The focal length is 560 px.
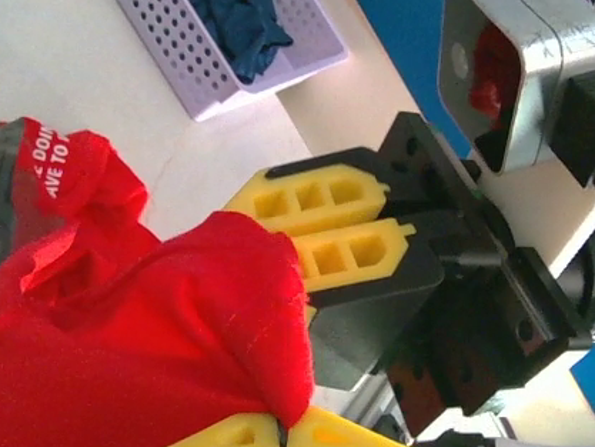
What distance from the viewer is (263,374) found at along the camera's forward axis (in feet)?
0.299

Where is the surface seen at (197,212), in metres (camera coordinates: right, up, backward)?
(-0.098, 0.011, -0.549)

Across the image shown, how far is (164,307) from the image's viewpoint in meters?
0.117

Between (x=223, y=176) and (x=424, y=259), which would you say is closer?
(x=424, y=259)

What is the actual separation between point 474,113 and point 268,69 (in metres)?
0.594

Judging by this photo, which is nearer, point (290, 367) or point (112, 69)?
point (290, 367)

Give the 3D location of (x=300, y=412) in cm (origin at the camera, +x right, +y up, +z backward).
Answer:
(0.0, -2.8, -8.5)

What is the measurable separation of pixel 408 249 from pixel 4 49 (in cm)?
44.0

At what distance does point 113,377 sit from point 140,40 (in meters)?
0.534

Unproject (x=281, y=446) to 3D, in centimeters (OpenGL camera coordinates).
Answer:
(-0.2, -3.0, -7.6)

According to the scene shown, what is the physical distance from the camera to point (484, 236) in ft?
0.548

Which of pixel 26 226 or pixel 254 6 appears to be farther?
pixel 254 6

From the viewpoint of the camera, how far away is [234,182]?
60.4 cm

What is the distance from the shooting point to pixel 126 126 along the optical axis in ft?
1.724

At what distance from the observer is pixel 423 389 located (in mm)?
184

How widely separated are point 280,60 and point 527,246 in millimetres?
609

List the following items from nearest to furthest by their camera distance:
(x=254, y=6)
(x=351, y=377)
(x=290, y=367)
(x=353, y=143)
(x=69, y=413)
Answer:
(x=290, y=367)
(x=69, y=413)
(x=351, y=377)
(x=254, y=6)
(x=353, y=143)

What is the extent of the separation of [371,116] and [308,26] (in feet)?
0.469

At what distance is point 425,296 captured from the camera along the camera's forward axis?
156mm

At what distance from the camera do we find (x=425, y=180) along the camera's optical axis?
0.615 feet

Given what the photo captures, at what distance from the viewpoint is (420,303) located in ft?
0.520

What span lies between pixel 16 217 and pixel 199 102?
0.899ft

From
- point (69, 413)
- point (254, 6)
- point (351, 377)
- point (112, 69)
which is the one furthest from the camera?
point (254, 6)
